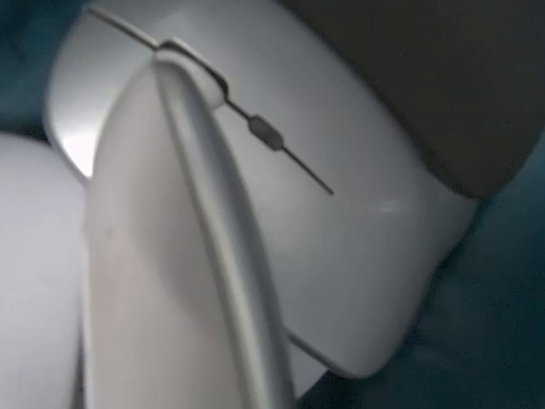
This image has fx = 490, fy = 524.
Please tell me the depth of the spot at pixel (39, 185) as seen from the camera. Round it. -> about 0.09 m
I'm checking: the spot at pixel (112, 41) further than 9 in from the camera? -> no
